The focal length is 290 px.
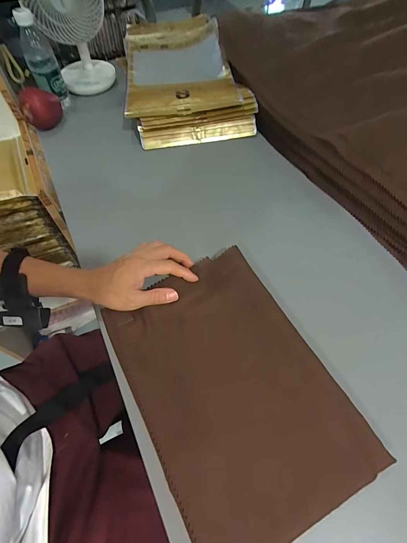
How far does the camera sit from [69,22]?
1.954 feet

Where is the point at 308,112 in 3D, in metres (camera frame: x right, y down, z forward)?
(0.233, -0.351, 0.638)

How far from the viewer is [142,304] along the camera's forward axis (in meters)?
0.40

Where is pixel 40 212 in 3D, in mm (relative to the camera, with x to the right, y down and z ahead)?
(-368, -134, 651)

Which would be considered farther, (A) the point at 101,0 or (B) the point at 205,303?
(A) the point at 101,0

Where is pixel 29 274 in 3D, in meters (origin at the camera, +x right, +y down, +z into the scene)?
(-0.225, 0.004, 0.374)

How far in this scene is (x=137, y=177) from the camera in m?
0.66

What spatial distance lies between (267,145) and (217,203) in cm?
20.2

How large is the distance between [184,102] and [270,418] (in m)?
0.59

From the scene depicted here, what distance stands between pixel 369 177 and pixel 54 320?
1.05 meters

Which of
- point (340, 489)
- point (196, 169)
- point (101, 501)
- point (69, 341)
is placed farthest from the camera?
point (196, 169)

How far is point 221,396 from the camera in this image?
350mm

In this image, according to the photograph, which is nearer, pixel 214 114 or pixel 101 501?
pixel 101 501

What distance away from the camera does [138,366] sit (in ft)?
1.20

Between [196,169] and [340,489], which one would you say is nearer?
[340,489]

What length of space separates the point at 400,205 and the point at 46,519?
659mm

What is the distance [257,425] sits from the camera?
13.15 inches

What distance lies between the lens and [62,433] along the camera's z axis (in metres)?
0.41

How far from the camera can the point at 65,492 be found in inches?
14.87

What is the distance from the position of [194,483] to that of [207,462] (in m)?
0.02

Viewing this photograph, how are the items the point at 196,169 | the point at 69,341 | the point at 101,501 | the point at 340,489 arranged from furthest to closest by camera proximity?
the point at 196,169 → the point at 69,341 → the point at 101,501 → the point at 340,489

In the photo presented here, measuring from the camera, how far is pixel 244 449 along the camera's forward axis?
320mm

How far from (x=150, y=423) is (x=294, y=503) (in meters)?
0.17
